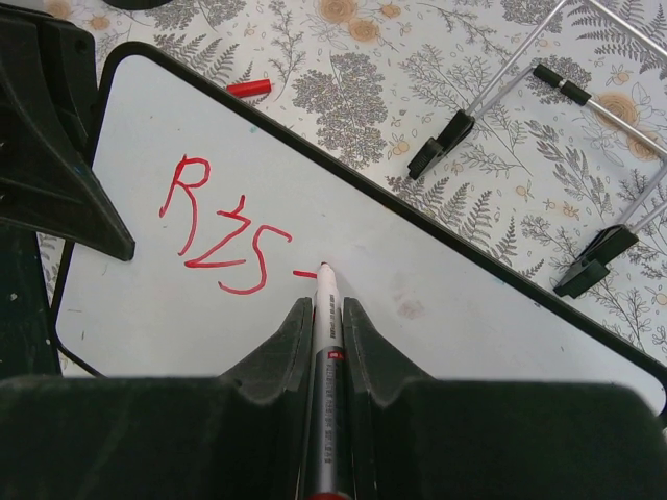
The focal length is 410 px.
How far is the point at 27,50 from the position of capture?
0.190 m

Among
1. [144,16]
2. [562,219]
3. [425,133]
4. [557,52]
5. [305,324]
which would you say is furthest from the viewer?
[144,16]

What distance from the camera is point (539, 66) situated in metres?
0.383

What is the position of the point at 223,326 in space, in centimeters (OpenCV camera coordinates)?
(-5.9, 3.9, 22.0)

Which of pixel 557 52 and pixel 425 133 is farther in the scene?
pixel 557 52

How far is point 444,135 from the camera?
1.111 feet

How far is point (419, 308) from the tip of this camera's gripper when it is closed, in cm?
5.5

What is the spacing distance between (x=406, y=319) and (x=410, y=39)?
33.1cm

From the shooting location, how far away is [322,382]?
0.332 feet

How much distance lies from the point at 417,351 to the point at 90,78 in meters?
0.226

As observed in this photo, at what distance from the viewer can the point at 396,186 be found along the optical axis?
1.158 feet

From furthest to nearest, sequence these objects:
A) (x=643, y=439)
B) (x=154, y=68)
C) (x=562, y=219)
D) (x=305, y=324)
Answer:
(x=562, y=219) → (x=154, y=68) → (x=305, y=324) → (x=643, y=439)

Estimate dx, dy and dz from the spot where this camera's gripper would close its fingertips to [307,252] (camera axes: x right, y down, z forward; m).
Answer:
(-0.011, -0.020, 0.044)

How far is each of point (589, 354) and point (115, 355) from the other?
255mm

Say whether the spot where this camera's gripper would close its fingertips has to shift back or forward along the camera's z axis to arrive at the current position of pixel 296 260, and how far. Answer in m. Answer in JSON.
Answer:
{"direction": "forward", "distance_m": 0.047}

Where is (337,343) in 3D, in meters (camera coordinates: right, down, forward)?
(0.001, 0.026, 0.118)

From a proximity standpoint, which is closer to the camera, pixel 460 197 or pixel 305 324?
pixel 305 324

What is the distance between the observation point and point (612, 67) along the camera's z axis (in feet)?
1.282

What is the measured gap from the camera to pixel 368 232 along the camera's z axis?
18.3 cm

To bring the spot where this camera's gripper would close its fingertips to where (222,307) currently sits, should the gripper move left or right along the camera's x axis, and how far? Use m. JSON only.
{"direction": "left", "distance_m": 0.058}

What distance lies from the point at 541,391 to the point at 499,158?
0.363 m

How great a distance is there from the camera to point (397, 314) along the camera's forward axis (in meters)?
0.190

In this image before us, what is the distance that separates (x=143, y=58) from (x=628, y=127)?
393mm

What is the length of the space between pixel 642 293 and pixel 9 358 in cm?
49.6

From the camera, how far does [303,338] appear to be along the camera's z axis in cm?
10.5

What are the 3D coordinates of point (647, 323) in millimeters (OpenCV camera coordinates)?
(240, 53, 309)
